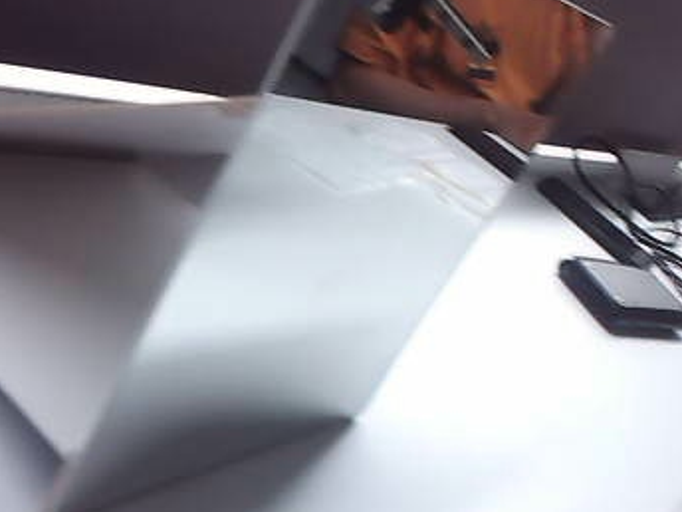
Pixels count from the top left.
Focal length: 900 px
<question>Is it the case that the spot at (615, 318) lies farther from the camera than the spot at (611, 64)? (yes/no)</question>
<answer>No</answer>
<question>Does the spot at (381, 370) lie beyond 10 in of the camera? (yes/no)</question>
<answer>Yes</answer>
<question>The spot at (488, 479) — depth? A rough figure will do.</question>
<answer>20 in</answer>
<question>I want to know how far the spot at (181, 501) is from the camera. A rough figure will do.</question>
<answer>14 in</answer>
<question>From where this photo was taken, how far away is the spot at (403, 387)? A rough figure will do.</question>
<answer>21 in</answer>
